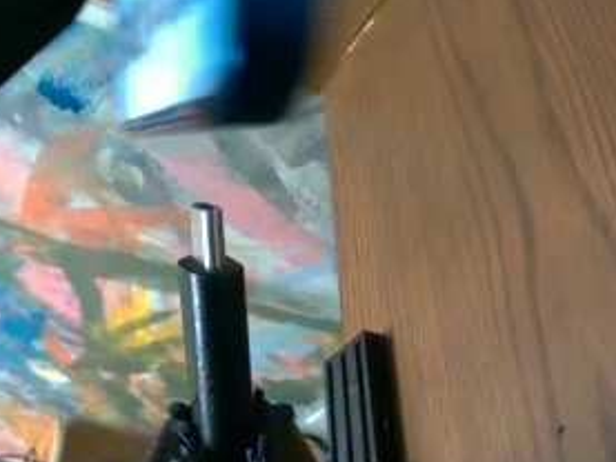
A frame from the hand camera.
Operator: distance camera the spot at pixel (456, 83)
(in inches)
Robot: 23.1 in
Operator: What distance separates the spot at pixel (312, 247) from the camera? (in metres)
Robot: 1.109 m
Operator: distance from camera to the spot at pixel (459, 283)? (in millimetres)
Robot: 516 mm
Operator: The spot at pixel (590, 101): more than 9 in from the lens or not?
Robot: Yes
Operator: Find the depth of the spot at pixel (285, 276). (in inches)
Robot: 45.9 in
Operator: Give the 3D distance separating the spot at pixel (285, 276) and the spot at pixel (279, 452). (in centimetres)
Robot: 108.8 cm
